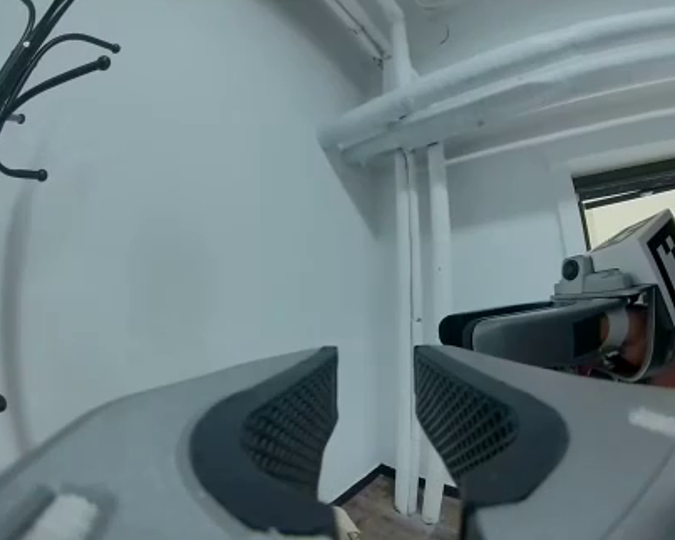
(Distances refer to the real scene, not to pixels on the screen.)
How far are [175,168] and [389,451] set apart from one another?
1.850 m

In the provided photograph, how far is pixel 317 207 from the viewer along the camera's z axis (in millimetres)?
1240

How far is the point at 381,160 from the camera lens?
150.5 cm

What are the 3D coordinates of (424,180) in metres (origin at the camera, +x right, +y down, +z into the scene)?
(0.472, -0.484, 1.261)

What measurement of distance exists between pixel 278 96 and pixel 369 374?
1.599 m

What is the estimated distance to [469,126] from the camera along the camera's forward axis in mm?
950

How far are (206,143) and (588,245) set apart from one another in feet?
6.035

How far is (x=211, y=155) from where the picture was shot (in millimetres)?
847

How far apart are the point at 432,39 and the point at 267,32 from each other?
1.051 metres

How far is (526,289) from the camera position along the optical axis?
3.320ft

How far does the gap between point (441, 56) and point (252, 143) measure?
125.4 cm

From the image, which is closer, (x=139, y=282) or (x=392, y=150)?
(x=139, y=282)

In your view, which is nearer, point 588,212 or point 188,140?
point 188,140

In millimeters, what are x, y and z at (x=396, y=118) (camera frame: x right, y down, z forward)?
(257, -686, 993)

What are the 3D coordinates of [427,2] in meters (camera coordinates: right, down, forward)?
(0.576, -1.823, 1.077)

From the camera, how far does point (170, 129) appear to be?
2.380 feet

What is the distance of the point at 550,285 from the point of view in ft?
3.080

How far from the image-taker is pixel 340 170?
4.502 ft

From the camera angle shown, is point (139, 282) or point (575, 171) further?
point (575, 171)

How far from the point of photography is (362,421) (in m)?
1.422

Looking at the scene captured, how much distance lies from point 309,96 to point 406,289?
1.154 metres
